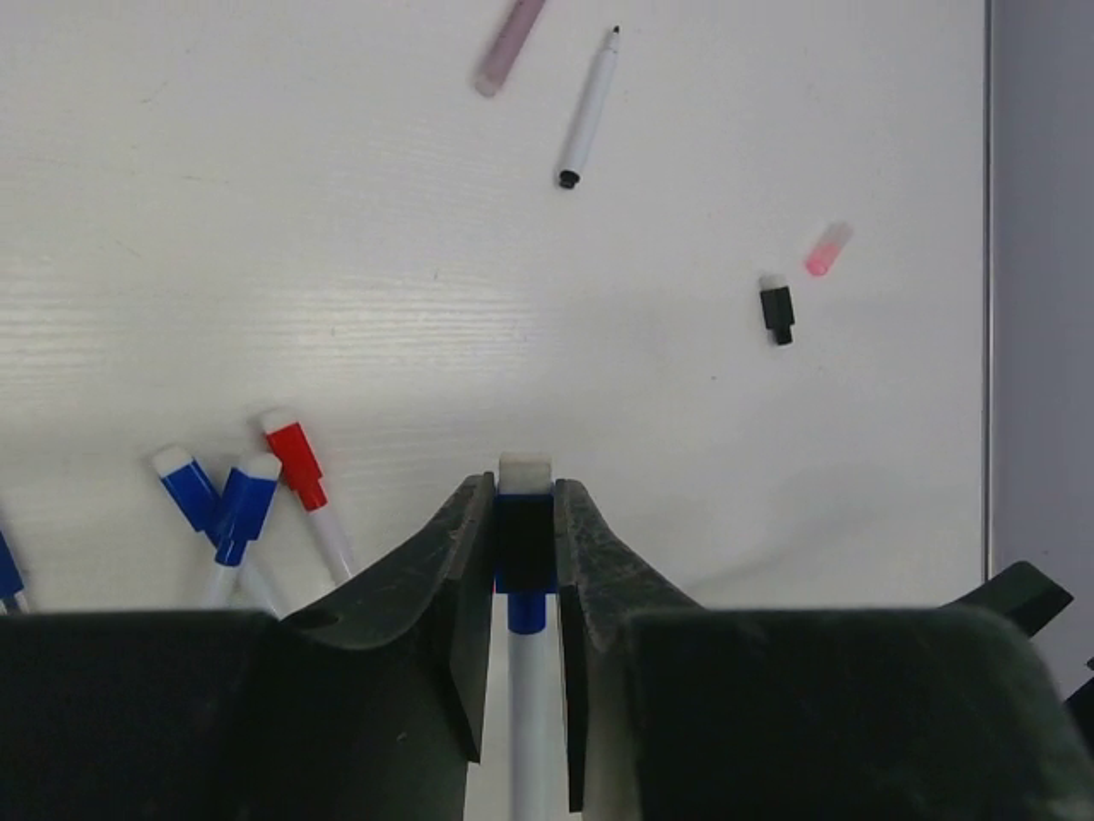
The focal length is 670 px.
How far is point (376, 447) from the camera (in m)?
0.275
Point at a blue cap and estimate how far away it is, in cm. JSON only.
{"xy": [241, 512], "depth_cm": 23.0}
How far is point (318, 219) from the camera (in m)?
0.261
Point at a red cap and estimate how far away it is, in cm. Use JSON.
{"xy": [291, 445], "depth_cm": 24.7}
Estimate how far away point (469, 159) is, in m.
0.292
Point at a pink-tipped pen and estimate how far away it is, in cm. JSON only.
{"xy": [506, 47], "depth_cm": 29.4}
